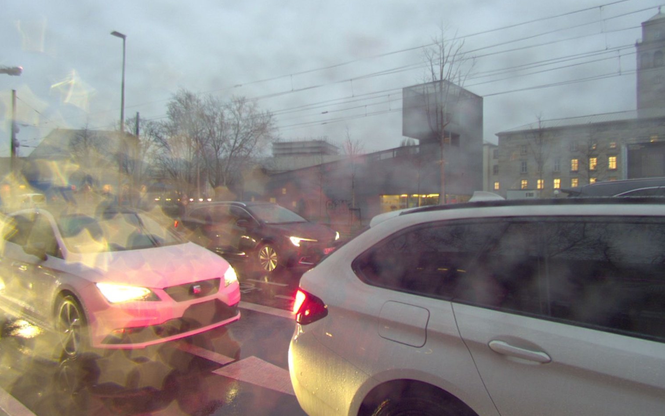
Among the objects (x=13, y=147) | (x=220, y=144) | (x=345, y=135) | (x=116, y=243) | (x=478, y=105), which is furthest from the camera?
(x=220, y=144)

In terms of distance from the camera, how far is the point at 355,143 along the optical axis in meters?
25.9

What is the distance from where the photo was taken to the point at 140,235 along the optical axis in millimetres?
6151

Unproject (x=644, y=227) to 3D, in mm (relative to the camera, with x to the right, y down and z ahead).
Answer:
(1193, 71, 1728)

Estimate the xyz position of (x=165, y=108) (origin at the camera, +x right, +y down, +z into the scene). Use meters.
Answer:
(-29.10, -16.84, 75.12)

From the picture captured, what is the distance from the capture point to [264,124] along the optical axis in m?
77.0

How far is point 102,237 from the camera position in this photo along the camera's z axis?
5875 millimetres

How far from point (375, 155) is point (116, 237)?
43032 mm

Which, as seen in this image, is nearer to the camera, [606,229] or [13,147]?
[606,229]

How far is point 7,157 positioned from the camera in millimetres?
28760

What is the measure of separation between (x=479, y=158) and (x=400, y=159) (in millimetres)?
9655

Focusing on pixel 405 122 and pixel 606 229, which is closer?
pixel 606 229

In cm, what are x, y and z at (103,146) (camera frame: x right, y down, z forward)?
(-3667, -955, 6871)

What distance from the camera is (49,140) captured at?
120 ft

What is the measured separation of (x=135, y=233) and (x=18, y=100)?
35.3m

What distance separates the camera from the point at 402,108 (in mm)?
45505

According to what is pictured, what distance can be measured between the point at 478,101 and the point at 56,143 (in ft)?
136

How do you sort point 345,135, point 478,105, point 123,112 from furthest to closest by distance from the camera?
point 478,105
point 345,135
point 123,112

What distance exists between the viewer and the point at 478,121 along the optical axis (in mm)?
48928

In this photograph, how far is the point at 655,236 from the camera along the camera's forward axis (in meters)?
1.69

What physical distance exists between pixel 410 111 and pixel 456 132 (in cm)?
507

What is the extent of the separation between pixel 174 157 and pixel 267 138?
649 inches

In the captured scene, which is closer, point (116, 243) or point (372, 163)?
point (116, 243)
